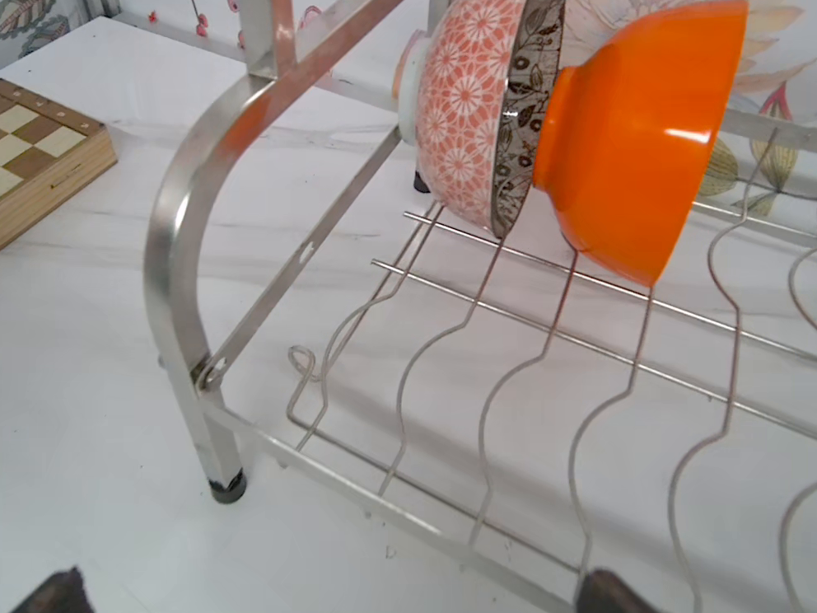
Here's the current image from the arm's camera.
- width of the orange bowl at x=633, y=116 in scene (cm): 7
